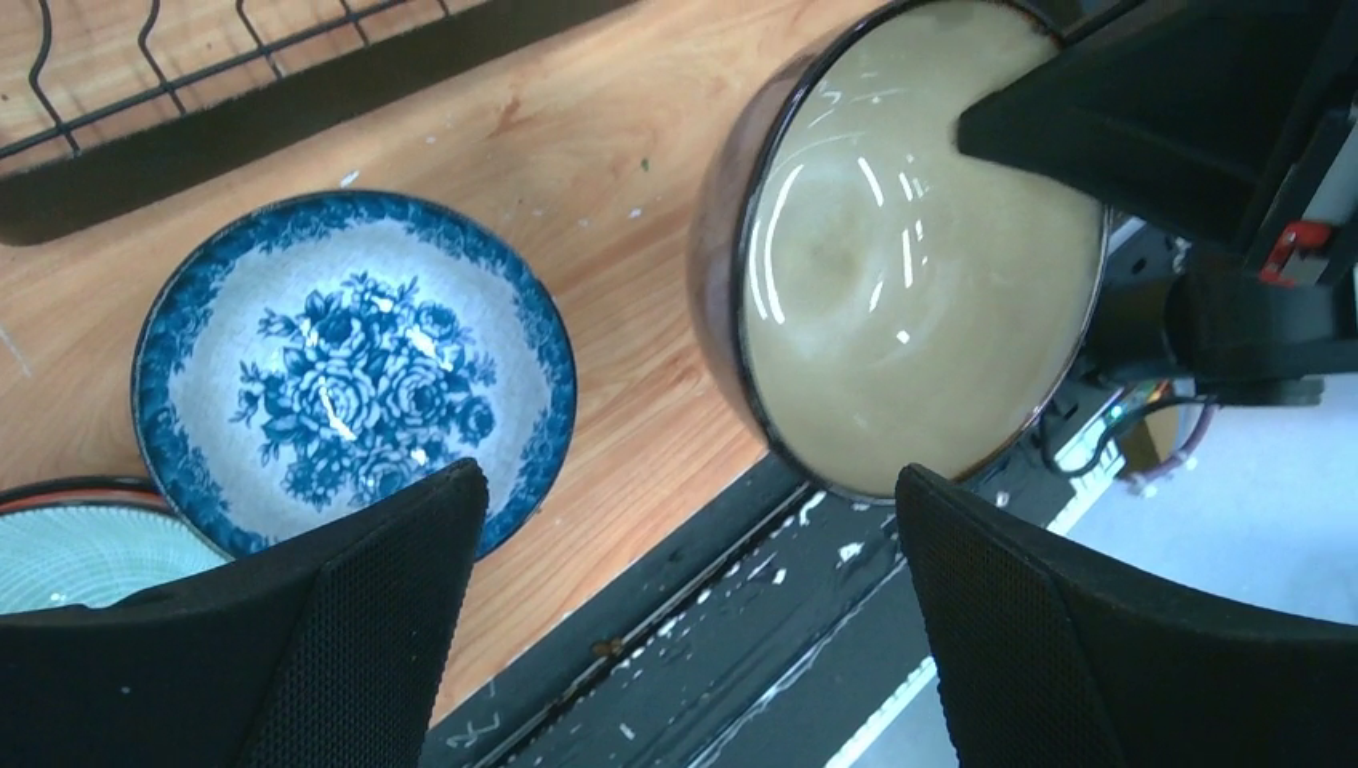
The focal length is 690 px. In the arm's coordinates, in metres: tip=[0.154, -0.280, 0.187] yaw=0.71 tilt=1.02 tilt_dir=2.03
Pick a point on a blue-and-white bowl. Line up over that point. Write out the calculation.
Blue-and-white bowl: pixel (353, 376)
Spot straight below the gripper: (546, 466)
Gap right in the picture ≈ -0.078 m
Gap up in the picture ≈ 0.030 m
Picture right, in the arm's axes = (cos(yaw), sin(yaw)) = (cos(0.71), sin(0.71)) = (0.758, 0.652)
Picture up, in the arm's axes = (-sin(yaw), cos(yaw)) = (-0.652, 0.758)
Move = gap right × picture right + gap up × picture up = -0.078 × (0.758, 0.652) + 0.030 × (-0.652, 0.758) = (-0.079, -0.028) m
Goal = tip + move = (0.154, -0.280) + (-0.079, -0.028) = (0.075, -0.308) m
Length of the move = √((-0.079)² + (-0.028)²) = 0.084 m
Lined up to begin with (within 0.02 m)? 0.084 ≥ 0.02, so no
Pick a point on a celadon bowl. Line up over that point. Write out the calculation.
Celadon bowl: pixel (71, 552)
Spot straight below the gripper: (546, 466)
Gap right in the picture ≈ -0.144 m
Gap up in the picture ≈ -0.025 m
Picture right, in the arm's axes = (cos(yaw), sin(yaw)) = (cos(0.71), sin(0.71)) = (0.758, 0.652)
Picture up, in the arm's axes = (-sin(yaw), cos(yaw)) = (-0.652, 0.758)
Move = gap right × picture right + gap up × picture up = -0.144 × (0.758, 0.652) + (-0.025) × (-0.652, 0.758) = (-0.093, -0.113) m
Goal = tip + move = (0.154, -0.280) + (-0.093, -0.113) = (0.061, -0.393) m
Length of the move = √((-0.093)² + (-0.113)²) = 0.146 m
Lined up to begin with (within 0.02 m)? 0.146 ≥ 0.02, so no
